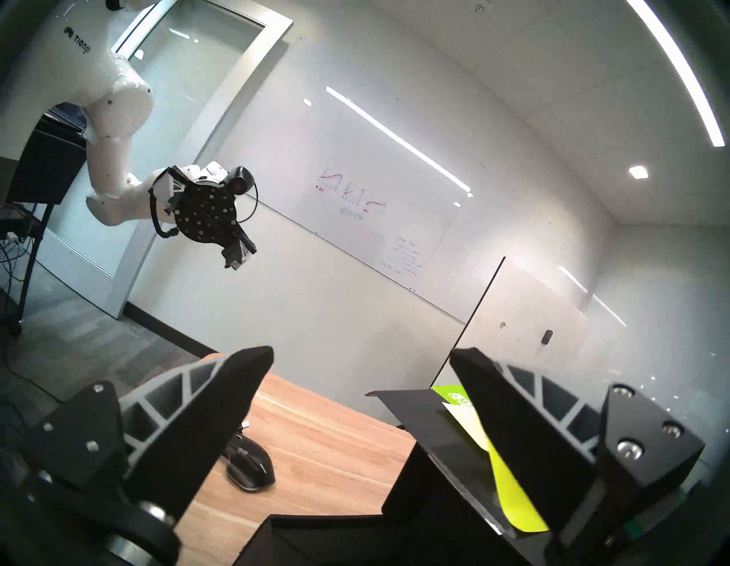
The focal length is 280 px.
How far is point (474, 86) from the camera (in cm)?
210.6
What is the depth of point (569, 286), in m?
2.55
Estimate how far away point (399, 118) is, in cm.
203.4
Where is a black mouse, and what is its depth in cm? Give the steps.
Pixel: (249, 468)
Opposite edges: (232, 481), (263, 448)
Size in pixels = √((263 − 232)² + (481 − 448)²) = 45 px
Physical size ≈ 7.2 cm
Depth = focal length × physical size ÷ size in pixels = 280 × 7.2 ÷ 45 = 44.8 cm
